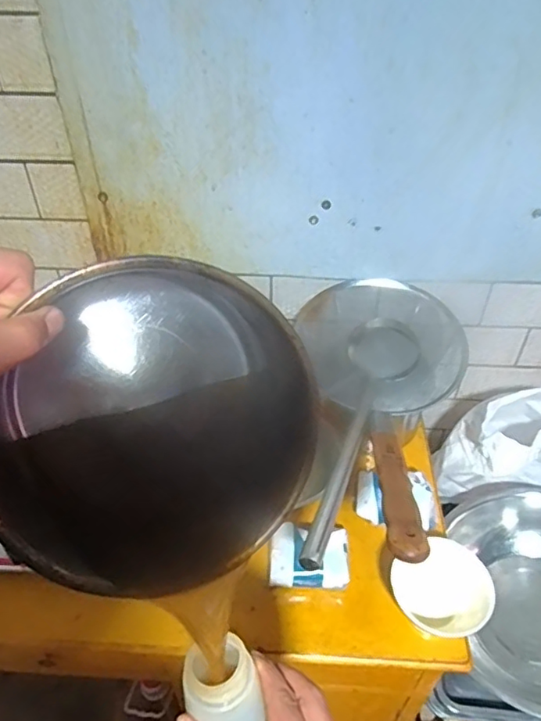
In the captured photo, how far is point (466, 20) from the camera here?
744mm

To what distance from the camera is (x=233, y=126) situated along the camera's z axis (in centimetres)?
85.0

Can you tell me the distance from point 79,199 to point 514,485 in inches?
39.14

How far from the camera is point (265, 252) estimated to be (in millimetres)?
1016

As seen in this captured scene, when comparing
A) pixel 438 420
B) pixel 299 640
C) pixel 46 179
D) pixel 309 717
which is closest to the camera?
pixel 309 717

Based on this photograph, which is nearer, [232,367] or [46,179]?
[232,367]

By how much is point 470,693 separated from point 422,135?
0.905 metres

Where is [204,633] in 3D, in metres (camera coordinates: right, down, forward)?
(-0.045, 0.187, 0.379)

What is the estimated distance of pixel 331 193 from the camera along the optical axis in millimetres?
928

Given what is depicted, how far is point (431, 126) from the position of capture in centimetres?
84.2

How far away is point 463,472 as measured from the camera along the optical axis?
1095 mm

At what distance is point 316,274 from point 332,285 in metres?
0.038

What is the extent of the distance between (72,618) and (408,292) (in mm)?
762

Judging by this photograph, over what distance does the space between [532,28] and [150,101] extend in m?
0.549

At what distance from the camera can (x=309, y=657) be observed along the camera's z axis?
729 mm

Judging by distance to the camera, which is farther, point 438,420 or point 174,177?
point 438,420

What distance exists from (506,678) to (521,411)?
0.501m

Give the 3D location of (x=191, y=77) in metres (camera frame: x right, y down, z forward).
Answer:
(-0.115, -0.413, 0.806)

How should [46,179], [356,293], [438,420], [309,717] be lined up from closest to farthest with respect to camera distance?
[309,717] < [46,179] < [356,293] < [438,420]

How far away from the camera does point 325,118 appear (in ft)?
2.752

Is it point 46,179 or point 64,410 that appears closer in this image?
point 64,410

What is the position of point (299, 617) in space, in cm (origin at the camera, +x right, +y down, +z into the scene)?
(4.1, 36.0, 77.2)

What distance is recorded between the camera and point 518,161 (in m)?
0.876
